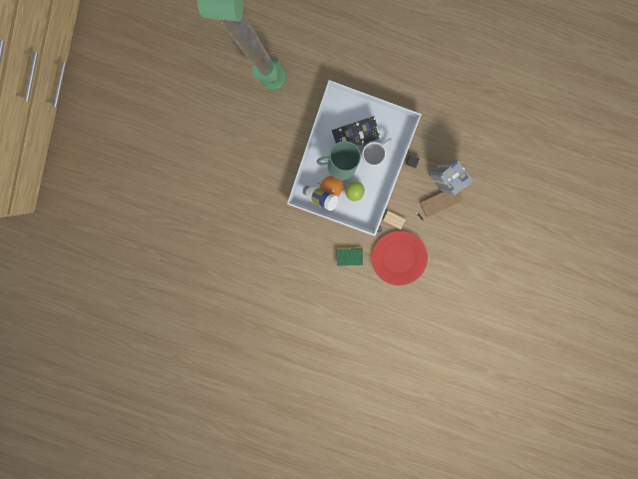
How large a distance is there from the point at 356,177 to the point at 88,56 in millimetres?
955

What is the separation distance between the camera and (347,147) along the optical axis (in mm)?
1275

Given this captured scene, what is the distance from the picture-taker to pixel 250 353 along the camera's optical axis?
153.8 cm

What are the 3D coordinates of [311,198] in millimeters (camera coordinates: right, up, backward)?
(-21, 130, -1315)

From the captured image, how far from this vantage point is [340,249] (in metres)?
1.41

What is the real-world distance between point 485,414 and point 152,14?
1.77 m

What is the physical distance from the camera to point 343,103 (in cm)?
135.3

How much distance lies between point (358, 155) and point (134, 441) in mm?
1369

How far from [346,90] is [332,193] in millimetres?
324

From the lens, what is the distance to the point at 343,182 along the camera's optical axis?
1397 mm

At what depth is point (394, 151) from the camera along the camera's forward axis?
136.5 centimetres

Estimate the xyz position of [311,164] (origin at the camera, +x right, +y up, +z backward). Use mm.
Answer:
(-22, 250, -1396)

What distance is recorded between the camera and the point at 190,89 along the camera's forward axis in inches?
54.79

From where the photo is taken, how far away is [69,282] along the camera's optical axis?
1550 mm

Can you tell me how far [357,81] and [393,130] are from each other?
192 millimetres

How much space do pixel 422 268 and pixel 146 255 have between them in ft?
3.15

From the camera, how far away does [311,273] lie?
1465 mm

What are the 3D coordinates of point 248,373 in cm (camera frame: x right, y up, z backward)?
(-25.4, -48.9, -155.2)
